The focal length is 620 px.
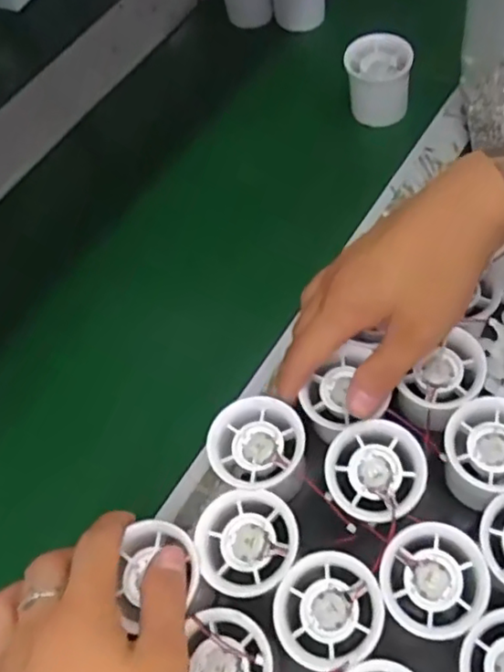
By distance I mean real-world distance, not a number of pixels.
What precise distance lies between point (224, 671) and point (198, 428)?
1.425 feet

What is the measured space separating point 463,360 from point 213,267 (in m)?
0.392

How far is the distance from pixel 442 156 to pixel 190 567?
37.3 cm

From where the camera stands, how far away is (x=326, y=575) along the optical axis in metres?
0.330

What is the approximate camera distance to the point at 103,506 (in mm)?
747

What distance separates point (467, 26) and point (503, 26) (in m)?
0.062

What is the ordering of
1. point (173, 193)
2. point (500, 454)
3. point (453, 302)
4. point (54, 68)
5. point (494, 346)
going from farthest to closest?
point (173, 193)
point (54, 68)
point (494, 346)
point (500, 454)
point (453, 302)

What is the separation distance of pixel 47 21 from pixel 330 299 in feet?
1.925

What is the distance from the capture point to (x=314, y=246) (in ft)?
2.131

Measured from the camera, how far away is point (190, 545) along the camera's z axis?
34.7cm

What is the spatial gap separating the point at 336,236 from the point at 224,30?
0.787 feet

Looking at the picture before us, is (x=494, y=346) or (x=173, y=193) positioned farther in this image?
(x=173, y=193)

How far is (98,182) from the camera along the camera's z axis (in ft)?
2.389

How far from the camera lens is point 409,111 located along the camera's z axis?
0.541 meters

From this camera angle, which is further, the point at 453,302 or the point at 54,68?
the point at 54,68

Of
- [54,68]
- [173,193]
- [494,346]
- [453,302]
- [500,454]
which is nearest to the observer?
[453,302]

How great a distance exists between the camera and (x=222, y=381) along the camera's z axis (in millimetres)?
736

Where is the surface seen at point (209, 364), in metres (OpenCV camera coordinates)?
(-0.045, 0.034, 0.739)

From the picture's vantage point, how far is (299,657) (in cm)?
31.1

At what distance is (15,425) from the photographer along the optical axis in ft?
2.465

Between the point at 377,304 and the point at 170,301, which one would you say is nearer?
the point at 377,304

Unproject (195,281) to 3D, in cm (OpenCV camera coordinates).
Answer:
(-5.9, -6.2, 72.2)

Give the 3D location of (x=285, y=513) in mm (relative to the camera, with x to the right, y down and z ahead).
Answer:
(21, 101, 348)
